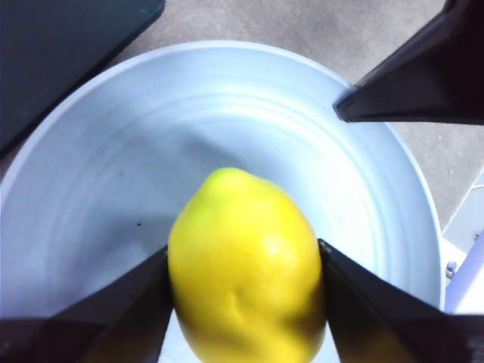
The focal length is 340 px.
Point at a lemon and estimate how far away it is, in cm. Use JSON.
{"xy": [245, 272], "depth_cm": 9.8}
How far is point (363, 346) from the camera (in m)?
0.091
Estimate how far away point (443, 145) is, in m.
0.301
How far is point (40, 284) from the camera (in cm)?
17.3
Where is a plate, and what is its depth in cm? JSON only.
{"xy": [114, 175], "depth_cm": 19.5}
